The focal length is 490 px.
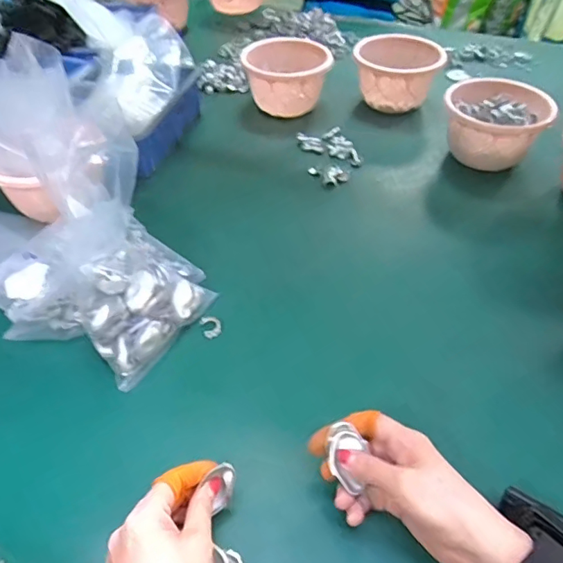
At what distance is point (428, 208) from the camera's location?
67.7cm

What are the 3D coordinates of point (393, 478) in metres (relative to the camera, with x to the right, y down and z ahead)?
(0.077, 0.136, 0.338)

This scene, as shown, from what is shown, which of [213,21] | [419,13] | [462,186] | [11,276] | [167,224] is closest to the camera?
[11,276]

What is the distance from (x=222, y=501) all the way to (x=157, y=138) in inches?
20.62

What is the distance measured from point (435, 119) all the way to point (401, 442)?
0.672m

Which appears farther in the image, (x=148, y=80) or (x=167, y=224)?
(x=148, y=80)

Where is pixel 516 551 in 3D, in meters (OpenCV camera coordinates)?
(0.149, 0.171, 0.309)

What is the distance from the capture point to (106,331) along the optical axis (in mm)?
469

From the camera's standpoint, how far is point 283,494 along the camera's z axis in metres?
0.401

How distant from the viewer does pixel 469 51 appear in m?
1.010

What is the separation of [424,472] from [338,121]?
628 mm

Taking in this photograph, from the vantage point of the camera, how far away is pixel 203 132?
2.651ft

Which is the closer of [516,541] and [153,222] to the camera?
[516,541]

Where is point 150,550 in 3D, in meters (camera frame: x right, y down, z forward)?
(-0.082, 0.168, 0.305)

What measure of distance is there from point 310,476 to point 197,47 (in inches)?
42.26

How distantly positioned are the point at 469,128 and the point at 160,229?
443 mm

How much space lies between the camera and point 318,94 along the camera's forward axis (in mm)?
833

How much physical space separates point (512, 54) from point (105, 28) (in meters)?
0.836

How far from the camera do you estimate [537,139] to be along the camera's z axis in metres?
0.654

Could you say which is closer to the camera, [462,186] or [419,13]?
[462,186]

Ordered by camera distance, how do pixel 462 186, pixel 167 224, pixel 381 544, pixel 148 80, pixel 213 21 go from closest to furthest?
pixel 381 544
pixel 167 224
pixel 462 186
pixel 148 80
pixel 213 21

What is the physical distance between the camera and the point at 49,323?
0.510 meters

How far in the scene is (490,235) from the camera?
629mm
